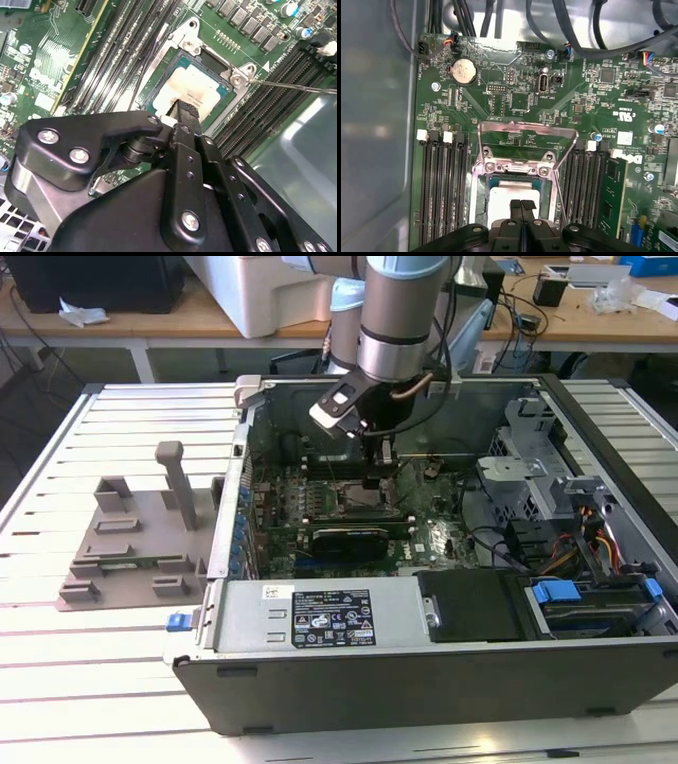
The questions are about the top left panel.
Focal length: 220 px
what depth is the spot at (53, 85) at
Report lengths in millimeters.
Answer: 175 mm.
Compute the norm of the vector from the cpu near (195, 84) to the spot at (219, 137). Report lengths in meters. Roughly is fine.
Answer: 0.06 m.
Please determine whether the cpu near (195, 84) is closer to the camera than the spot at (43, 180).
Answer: No.
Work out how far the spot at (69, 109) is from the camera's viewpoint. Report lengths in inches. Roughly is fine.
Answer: 7 in.
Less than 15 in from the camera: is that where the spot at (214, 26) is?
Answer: Yes.
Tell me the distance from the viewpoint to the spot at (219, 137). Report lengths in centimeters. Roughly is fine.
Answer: 20 cm.
